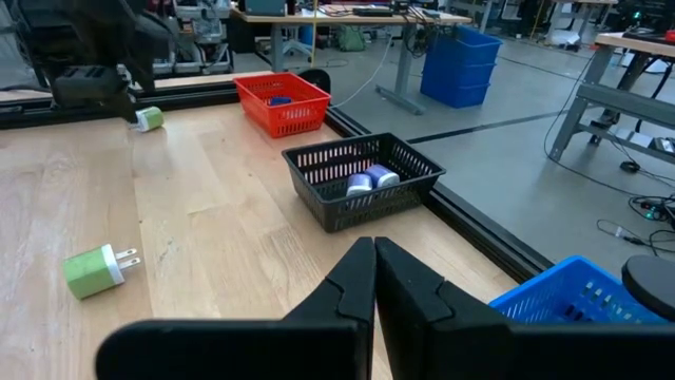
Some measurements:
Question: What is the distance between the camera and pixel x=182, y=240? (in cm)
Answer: 33.5 centimetres

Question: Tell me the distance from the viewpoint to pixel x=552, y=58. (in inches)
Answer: 177.5 inches

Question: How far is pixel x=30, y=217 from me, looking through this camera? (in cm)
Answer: 34.5 centimetres

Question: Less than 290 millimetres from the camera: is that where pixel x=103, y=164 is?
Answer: no

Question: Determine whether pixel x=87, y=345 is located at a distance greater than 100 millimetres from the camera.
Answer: yes

